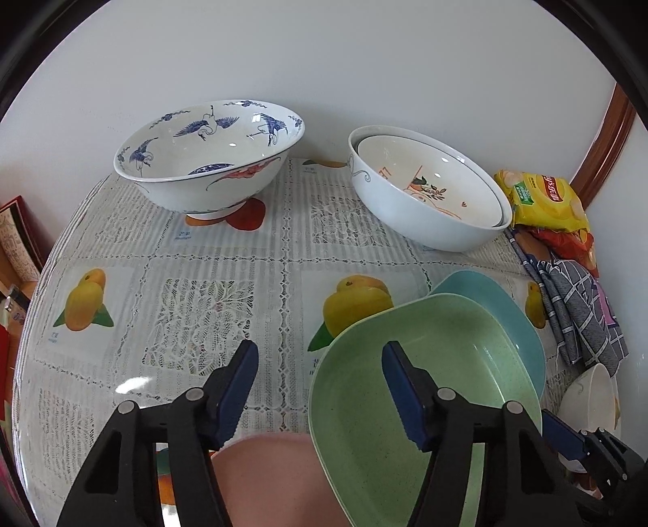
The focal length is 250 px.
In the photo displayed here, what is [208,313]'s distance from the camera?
16.9 cm

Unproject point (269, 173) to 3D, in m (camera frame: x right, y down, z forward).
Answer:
(-0.041, -0.088, 0.185)

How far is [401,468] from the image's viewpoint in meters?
0.102

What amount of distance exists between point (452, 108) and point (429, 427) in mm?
391

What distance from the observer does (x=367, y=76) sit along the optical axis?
0.750 ft

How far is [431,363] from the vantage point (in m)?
0.134

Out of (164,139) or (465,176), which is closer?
(164,139)

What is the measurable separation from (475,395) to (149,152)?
0.355 meters

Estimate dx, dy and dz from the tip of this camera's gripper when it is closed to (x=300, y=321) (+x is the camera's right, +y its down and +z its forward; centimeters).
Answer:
(-1.4, -0.7, 4.5)

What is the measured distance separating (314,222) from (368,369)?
15.8cm

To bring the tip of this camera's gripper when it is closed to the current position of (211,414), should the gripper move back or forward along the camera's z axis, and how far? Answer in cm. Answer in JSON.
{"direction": "back", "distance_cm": 6.5}

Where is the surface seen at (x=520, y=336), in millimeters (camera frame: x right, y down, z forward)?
(187, 50, 174)

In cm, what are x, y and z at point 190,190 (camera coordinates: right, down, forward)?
(-9.0, -6.4, 14.8)

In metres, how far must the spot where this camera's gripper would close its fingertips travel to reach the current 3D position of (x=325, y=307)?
0.054

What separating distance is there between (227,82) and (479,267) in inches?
14.46

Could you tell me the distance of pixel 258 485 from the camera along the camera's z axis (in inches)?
4.07

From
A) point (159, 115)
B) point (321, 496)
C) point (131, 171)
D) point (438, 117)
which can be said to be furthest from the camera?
point (438, 117)

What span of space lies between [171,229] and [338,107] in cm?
24.8

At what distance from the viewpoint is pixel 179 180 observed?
0.439 ft

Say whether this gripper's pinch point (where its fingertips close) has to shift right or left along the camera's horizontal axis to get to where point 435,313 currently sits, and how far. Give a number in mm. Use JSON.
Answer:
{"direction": "right", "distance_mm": 68}

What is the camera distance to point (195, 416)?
62mm

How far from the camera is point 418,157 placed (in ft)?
0.944

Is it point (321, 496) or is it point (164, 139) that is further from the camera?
point (164, 139)

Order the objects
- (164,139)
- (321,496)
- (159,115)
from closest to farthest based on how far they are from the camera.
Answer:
(321,496) < (164,139) < (159,115)

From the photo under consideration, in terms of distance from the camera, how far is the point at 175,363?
0.144 metres

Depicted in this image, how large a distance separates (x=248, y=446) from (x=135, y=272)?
170 mm

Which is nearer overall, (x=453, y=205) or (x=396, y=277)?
(x=396, y=277)
